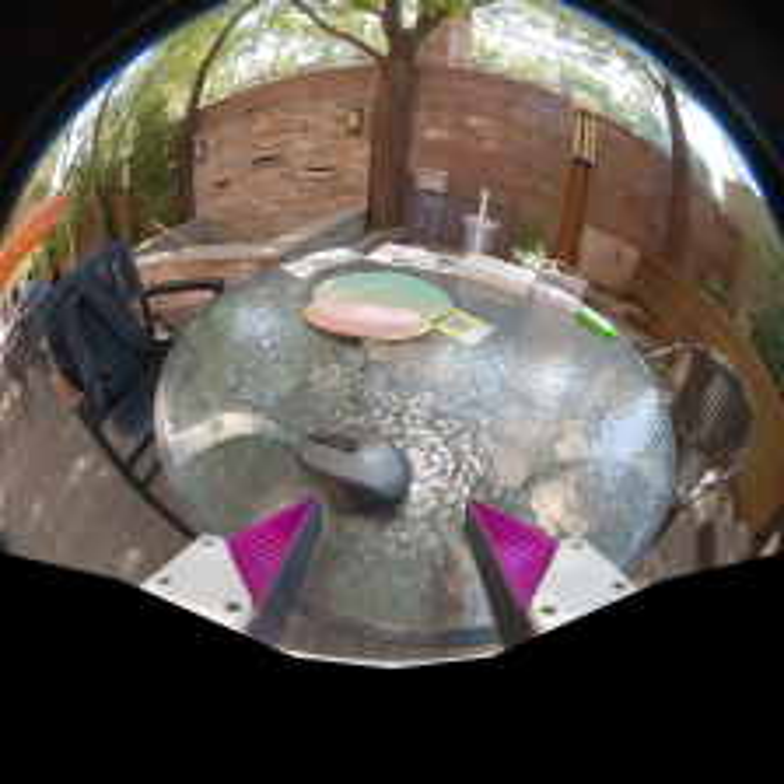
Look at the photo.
<question>Can the hand, opened 0.1 m, get around the mouse?</question>
<answer>Yes.</answer>
<question>Which is closer to where the photo was taken from, the oval pinkish plate or the mouse?</question>
<answer>The mouse.</answer>
